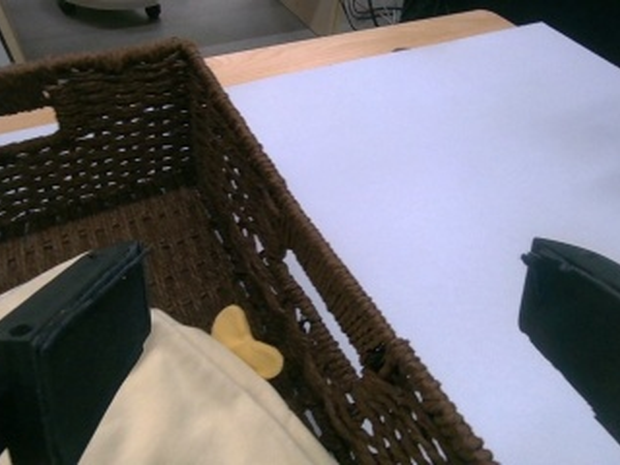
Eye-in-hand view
**Distance of the surface at (411, 31) relative to the surface at (572, 188)?**
13.4 in

**What depth does the camera see the surface at (31, 345) at?**
2.2 in

**How far is the surface at (607, 105) from me, looking through this camera?**
21.0 in

